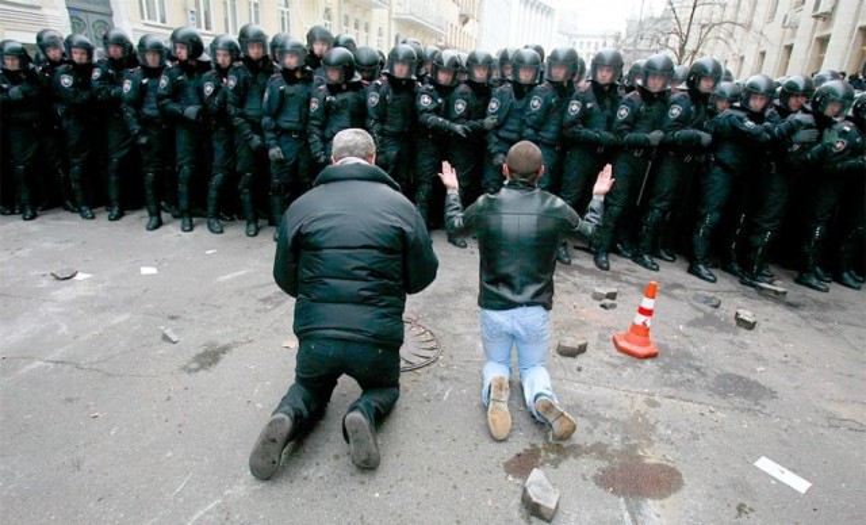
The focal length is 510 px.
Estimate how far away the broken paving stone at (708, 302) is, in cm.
525.0
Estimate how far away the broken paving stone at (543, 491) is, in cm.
237.8
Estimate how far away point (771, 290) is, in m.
5.566
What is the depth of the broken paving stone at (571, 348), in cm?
383.6
